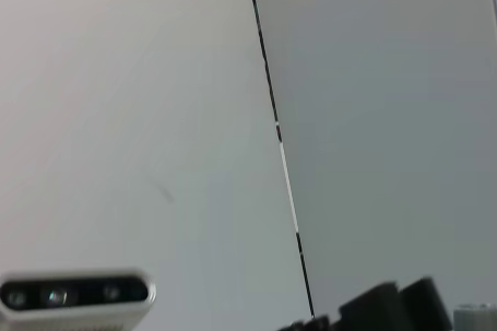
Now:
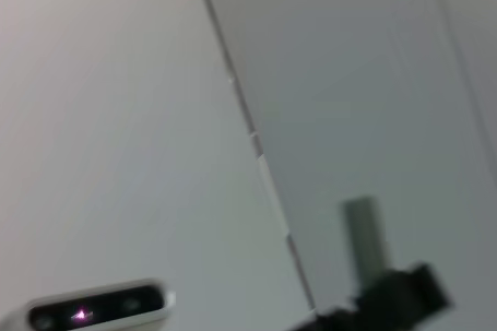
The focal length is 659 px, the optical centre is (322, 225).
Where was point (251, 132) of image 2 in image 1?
[276, 122]
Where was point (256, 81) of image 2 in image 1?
[290, 73]
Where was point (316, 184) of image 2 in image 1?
[335, 188]
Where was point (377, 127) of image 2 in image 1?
[410, 140]
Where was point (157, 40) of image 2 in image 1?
[196, 16]
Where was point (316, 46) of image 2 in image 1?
[359, 47]
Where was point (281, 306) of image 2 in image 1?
[279, 306]
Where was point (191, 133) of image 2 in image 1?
[215, 116]
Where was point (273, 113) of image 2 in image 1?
[303, 108]
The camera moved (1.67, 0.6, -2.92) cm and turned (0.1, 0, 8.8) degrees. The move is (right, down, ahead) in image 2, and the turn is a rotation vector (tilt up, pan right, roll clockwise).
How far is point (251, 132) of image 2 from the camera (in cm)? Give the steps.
Match in image 1: (276, 122)
Lens distortion: small
Corrected for the turn = (276, 122) rotated by (-0.1, 0, -8.8) degrees = (261, 131)
Shift in x = 261 − 251 = 10 px
Pixels from centre = 261 − 322 = -61 px
Depth = (focal length × move right − pixels from centre × move ahead) / shift = (659 × 1.67 − (-61) × (-2.92)) / 10 = (1100.53 − 178.12) / 10 = 922.41 / 10 = 92.2 cm
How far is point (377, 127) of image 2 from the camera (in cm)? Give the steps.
Match in image 1: (410, 140)
Lens distortion: small
Corrected for the turn = (410, 140) rotated by (-0.1, 0, -8.8) degrees = (396, 129)
Shift in x = 396 − 377 = 19 px
Pixels from centre = 396 − 322 = 74 px
Depth = (focal length × move right − pixels from centre × move ahead) / shift = (659 × 1.67 − 74 × (-2.92)) / 19 = (1100.53 − (-216.08)) / 19 = 1316.61 / 19 = 69.3 cm
